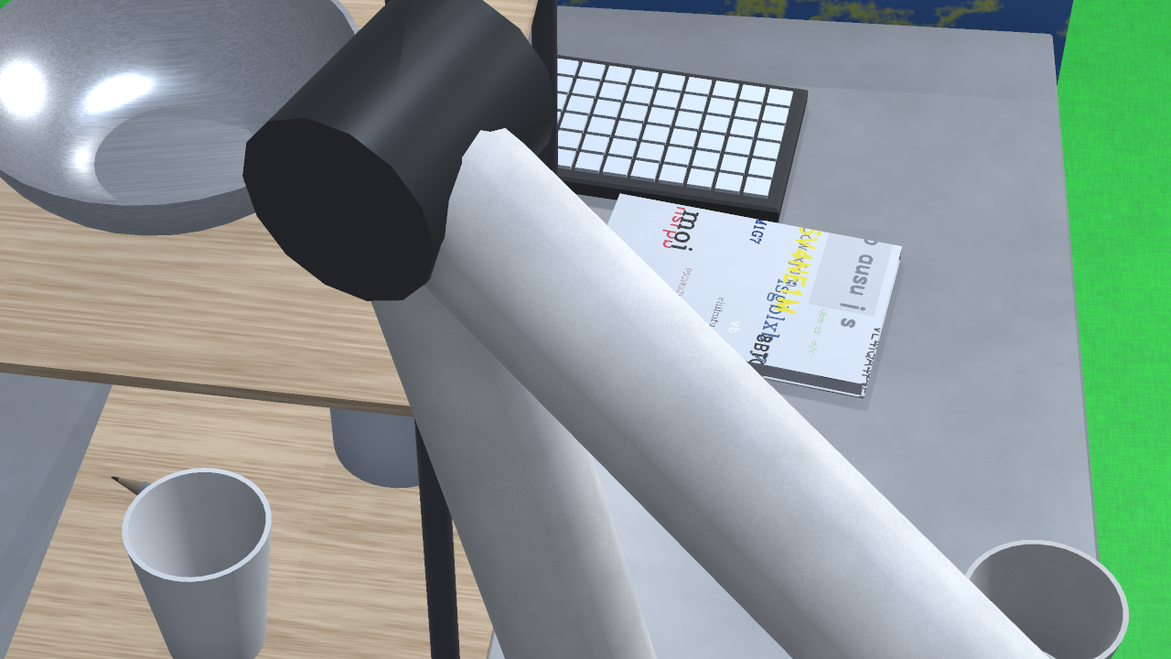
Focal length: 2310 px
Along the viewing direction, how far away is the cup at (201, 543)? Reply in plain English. 1266 mm, roughly.
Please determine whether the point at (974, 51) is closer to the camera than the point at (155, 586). no
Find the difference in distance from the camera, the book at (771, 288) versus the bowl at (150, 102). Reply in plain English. Looks like 344 mm.
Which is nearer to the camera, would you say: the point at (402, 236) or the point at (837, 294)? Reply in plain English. The nearer one is the point at (402, 236).
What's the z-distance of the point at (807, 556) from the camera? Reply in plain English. Roughly 723 mm.
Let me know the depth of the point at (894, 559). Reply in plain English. It's roughly 724 mm from the lens.
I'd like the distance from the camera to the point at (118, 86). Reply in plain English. About 1124 mm.
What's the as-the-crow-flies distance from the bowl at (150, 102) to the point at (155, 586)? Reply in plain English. The distance is about 254 mm.
